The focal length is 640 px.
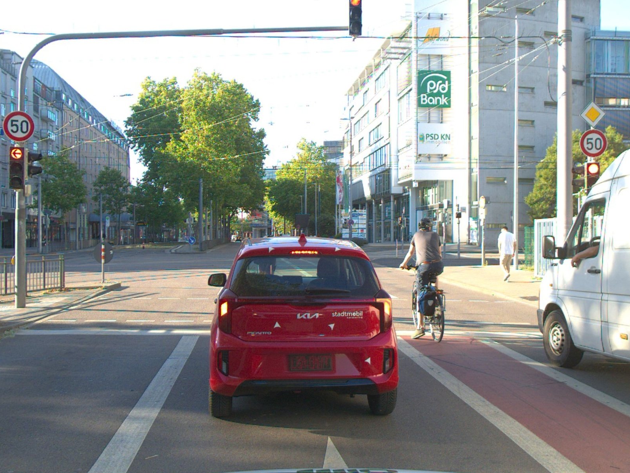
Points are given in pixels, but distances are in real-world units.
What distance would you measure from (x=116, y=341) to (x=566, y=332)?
607 cm

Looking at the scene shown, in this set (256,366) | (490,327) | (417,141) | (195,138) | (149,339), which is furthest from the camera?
(417,141)

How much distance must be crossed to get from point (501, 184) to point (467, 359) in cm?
5722

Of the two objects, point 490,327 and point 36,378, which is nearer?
point 36,378

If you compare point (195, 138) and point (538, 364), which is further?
point (195, 138)

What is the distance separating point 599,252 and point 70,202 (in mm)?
62620

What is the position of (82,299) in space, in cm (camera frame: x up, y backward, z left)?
(-139, -1470, 537)

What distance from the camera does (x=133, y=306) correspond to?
1330cm

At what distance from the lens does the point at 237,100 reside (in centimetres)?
7970

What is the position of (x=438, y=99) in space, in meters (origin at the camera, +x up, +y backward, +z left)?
(13.65, -66.55, -12.90)

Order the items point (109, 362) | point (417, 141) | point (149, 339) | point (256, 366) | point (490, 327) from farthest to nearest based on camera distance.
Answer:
point (417, 141) → point (490, 327) → point (149, 339) → point (109, 362) → point (256, 366)

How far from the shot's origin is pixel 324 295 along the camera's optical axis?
5.11 m

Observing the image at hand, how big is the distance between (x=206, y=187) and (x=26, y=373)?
58.0 meters

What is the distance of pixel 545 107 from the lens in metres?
64.3

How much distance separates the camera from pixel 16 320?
11.0 m

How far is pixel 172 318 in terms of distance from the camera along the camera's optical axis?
1159cm

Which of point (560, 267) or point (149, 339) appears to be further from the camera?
point (149, 339)

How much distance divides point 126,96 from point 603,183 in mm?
16026

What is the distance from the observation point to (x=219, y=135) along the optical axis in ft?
207

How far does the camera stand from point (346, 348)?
509cm

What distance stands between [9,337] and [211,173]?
61.0m

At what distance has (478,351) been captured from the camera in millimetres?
8766

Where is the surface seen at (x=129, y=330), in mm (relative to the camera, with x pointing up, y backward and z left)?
(-1423, -10047, 2936)
